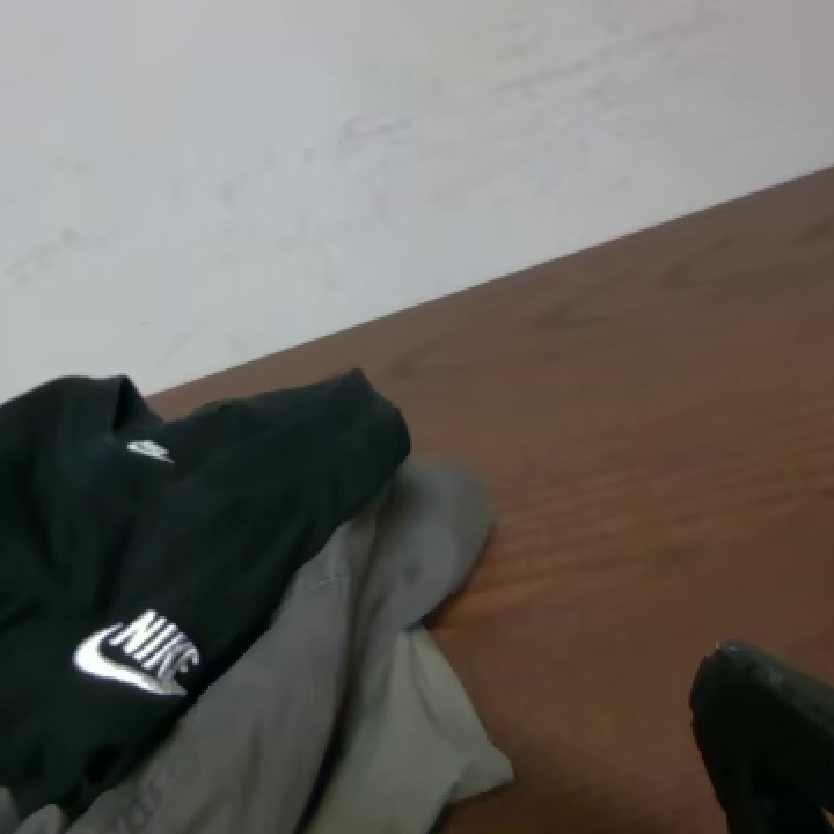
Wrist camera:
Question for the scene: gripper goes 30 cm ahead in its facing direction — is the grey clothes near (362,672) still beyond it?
No
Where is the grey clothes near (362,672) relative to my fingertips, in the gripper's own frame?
Right 0.7 cm; down 13.3 cm; forward 13.5 cm
